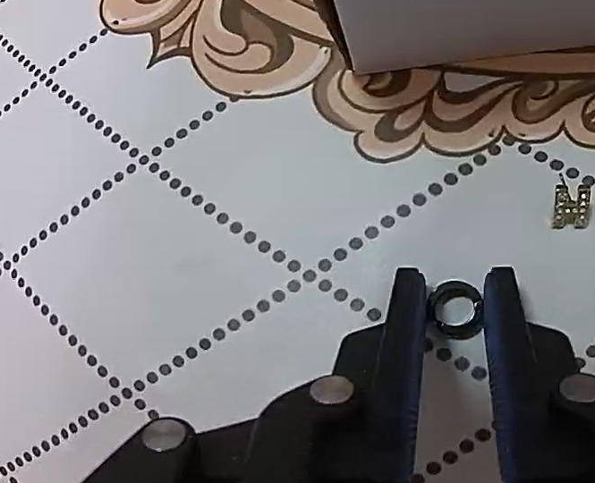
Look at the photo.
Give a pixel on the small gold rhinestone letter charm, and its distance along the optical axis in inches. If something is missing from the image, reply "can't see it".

(x=573, y=206), 5.0 inches

